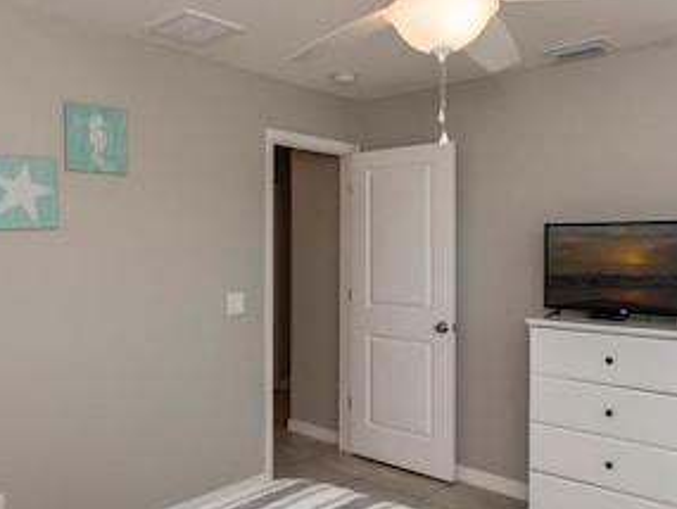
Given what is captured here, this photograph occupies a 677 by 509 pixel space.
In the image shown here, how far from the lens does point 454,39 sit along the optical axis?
148 cm

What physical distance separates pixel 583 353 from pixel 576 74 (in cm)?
146

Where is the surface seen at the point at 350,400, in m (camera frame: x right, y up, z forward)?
(0.05, -0.97, 4.19)

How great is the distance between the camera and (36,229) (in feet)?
8.14

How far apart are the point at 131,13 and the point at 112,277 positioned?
1.19m

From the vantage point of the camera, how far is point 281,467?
3.95 meters

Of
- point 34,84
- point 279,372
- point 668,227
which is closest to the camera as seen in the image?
point 34,84

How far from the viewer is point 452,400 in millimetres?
3712

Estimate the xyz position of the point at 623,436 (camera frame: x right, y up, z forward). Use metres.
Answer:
(1.25, -0.80, 2.93)

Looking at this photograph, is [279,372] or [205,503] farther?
[279,372]

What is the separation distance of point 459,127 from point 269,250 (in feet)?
4.54

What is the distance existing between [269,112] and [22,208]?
157 cm

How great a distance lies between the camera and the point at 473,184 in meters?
3.75

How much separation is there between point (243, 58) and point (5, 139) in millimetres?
1280

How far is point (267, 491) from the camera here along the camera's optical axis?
6.74 feet

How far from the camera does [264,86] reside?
11.4 ft

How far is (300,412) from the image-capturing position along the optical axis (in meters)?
4.72

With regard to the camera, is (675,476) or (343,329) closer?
(675,476)

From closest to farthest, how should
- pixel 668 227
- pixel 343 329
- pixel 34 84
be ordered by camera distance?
pixel 34 84 < pixel 668 227 < pixel 343 329

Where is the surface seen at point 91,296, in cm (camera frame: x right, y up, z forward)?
(-114, -19, 270)

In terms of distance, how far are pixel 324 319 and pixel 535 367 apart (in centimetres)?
173

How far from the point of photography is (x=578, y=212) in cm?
338

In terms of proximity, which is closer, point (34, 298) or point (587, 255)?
point (34, 298)
